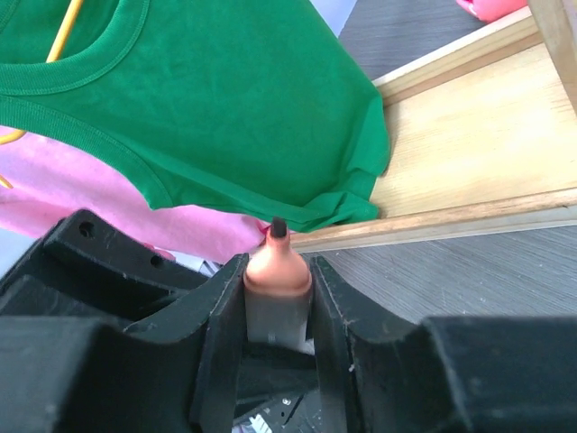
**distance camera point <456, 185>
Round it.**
About 17 in.

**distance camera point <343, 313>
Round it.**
About 3 in.

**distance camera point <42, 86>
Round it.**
About 11 in.

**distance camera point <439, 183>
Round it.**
About 17 in.

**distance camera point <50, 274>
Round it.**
About 6 in.

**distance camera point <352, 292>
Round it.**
About 4 in.

